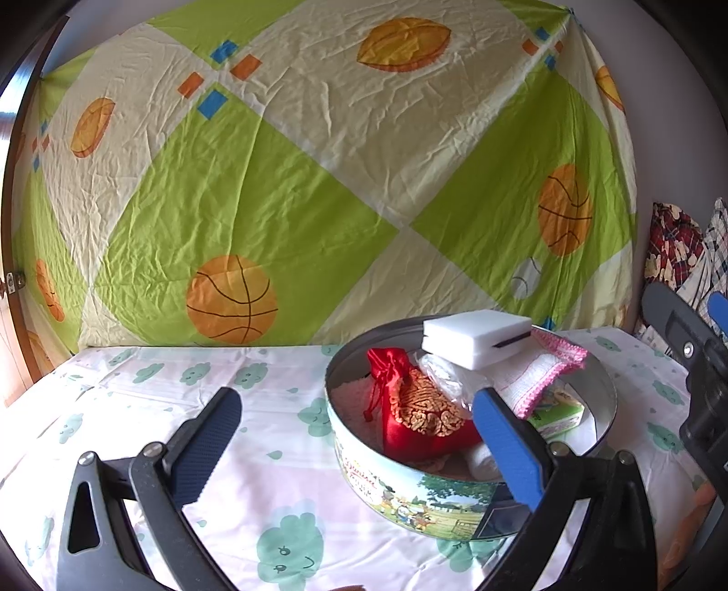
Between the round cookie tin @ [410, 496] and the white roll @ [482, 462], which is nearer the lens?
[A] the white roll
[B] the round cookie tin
B

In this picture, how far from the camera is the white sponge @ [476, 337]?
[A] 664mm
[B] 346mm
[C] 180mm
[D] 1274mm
C

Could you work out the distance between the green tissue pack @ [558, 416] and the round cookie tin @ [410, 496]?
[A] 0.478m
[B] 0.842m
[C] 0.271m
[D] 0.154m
D

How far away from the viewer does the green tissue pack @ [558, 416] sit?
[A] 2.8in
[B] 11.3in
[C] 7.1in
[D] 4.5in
C

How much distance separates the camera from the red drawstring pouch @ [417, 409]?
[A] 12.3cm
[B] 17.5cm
B

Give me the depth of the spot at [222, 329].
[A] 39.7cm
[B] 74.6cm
A

